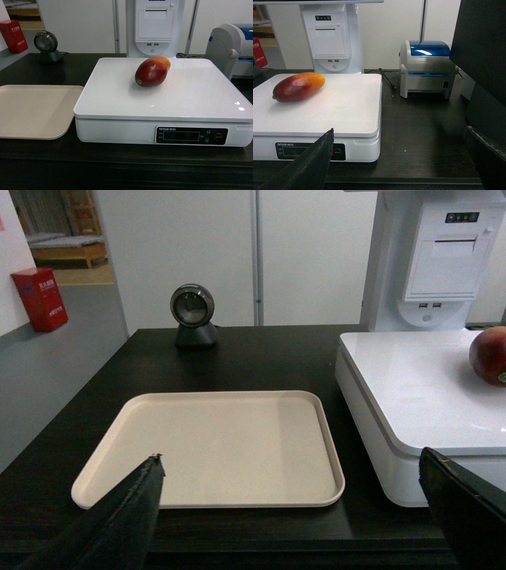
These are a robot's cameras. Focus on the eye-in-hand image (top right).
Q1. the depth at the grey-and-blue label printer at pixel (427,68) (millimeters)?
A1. 515 millimeters

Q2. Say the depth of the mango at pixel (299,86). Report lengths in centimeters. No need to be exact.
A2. 35 centimeters

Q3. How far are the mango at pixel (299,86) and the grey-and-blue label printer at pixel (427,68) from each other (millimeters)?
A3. 376 millimeters

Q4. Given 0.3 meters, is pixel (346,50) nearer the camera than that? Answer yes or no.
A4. no

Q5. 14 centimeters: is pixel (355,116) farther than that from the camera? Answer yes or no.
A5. yes

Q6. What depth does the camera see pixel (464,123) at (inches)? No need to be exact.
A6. 18 inches

